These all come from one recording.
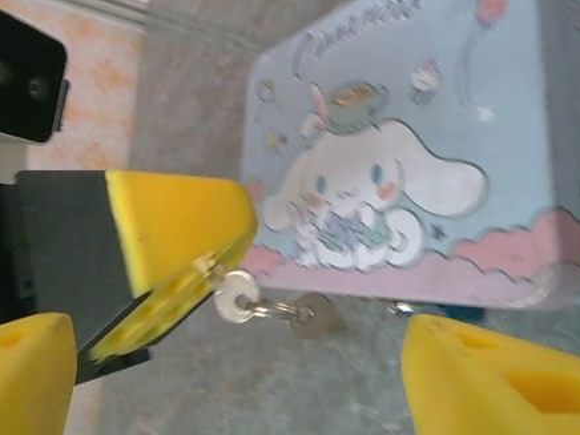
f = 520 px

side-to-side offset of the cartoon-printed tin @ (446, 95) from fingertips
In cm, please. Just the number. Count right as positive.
7.2

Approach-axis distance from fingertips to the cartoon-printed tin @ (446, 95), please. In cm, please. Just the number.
10.1

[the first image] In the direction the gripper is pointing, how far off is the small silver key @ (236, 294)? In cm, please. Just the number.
4.6

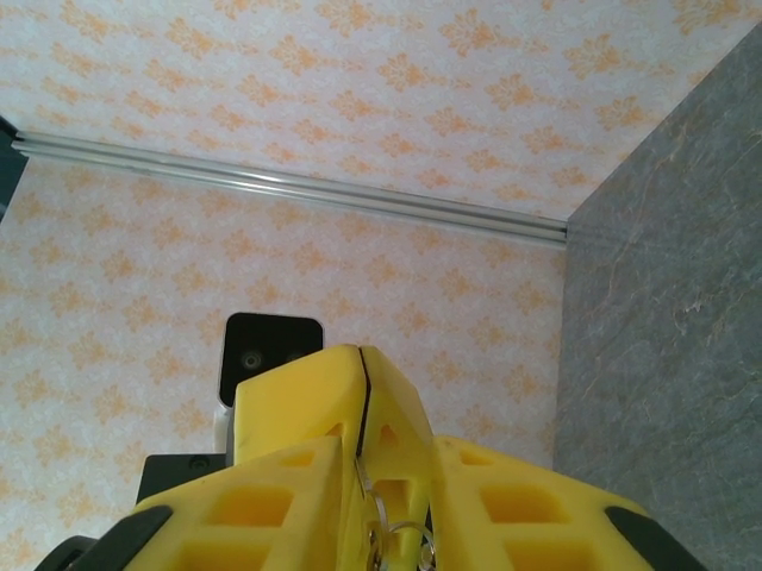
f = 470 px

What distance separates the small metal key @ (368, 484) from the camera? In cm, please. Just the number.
9.8

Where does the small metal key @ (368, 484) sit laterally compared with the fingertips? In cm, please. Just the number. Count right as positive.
-0.4

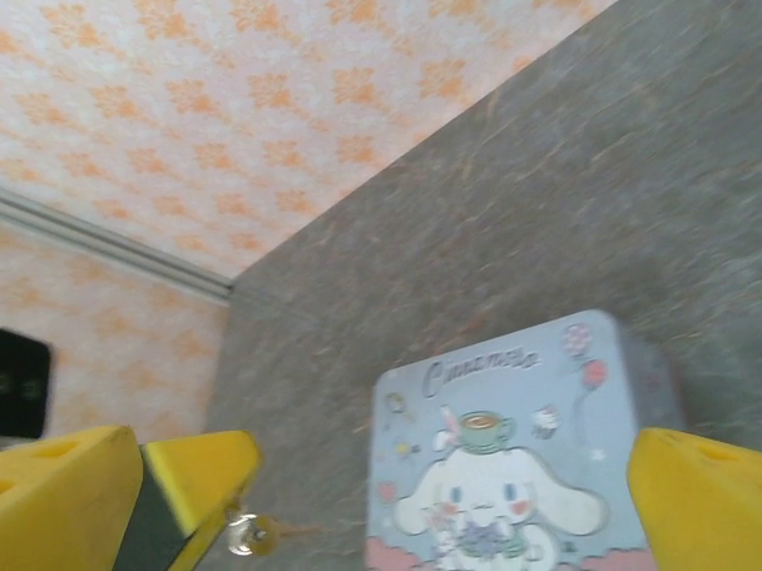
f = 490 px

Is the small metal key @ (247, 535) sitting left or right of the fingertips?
left

